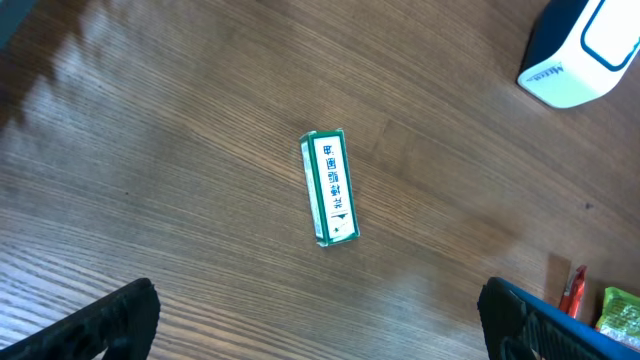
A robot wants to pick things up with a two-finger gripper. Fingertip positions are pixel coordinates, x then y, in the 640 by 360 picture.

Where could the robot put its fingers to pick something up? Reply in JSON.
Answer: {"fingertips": [[295, 192], [352, 182]]}

